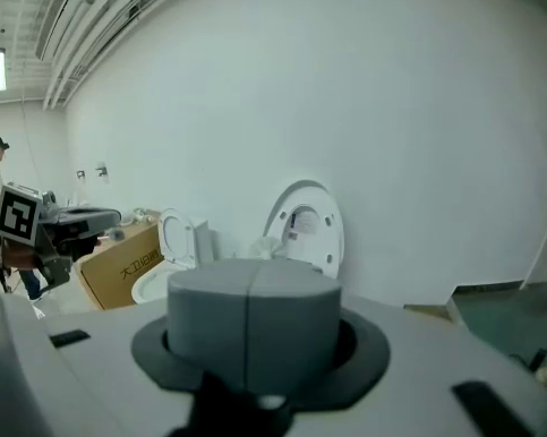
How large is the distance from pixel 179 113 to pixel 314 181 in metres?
0.992

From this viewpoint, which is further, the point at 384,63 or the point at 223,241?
the point at 223,241

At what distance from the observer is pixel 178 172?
43.15 inches

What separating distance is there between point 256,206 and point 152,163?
3.206 feet

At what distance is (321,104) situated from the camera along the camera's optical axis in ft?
2.259

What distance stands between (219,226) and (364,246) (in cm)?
91.5

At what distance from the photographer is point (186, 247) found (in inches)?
39.67

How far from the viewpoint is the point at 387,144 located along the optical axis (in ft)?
2.180

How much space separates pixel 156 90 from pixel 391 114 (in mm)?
1532

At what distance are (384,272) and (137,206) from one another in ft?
6.940

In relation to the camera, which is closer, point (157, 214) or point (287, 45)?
point (287, 45)

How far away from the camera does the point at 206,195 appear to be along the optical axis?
108.7 cm

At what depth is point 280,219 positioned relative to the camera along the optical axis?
0.853 m

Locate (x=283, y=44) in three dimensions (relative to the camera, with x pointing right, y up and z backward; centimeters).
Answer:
(6.9, 86.7, -60.9)

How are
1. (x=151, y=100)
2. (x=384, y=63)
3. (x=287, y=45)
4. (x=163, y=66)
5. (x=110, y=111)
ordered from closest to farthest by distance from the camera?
(x=384, y=63)
(x=287, y=45)
(x=163, y=66)
(x=151, y=100)
(x=110, y=111)

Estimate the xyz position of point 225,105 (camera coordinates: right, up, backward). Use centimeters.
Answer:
(-26.5, 63.7, -82.0)

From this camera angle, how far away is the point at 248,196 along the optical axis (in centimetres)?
99.0

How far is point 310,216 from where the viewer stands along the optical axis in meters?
0.854

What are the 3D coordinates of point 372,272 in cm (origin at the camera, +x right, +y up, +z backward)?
(56.9, -31.7, -91.3)

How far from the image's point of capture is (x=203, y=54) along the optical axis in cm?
72.3

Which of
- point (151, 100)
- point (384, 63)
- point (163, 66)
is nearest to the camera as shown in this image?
point (384, 63)

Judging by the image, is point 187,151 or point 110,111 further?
point 110,111

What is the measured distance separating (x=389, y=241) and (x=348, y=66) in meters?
0.891
